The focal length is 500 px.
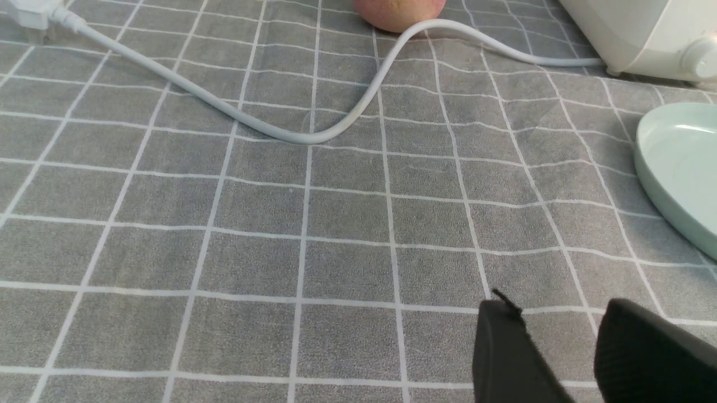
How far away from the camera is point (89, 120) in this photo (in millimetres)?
272

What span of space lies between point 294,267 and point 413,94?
0.18 meters

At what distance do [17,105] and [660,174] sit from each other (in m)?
0.39

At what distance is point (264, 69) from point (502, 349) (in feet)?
0.94

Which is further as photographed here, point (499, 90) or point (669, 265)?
point (499, 90)

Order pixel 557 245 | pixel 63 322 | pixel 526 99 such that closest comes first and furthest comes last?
pixel 63 322 < pixel 557 245 < pixel 526 99

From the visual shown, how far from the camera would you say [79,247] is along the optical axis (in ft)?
0.71

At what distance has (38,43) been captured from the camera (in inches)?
11.99

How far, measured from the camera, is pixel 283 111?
31.2 cm

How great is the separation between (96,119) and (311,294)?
155mm

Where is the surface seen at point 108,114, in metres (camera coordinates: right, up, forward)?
(-0.138, 0.051, 0.277)

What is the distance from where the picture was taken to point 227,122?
29.4cm

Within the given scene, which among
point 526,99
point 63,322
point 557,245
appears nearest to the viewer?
point 63,322

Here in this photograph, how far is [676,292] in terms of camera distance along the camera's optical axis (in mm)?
270

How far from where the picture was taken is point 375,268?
0.796 ft

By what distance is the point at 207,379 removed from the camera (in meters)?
0.19

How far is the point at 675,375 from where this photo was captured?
89 millimetres

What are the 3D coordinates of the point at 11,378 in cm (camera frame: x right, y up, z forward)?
(-12.2, -5.9, 17.6)

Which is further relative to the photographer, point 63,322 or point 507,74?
point 507,74

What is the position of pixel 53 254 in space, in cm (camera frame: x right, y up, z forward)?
(-12.9, -2.0, 21.3)

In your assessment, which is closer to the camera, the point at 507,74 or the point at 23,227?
the point at 23,227

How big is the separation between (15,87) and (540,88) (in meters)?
0.35
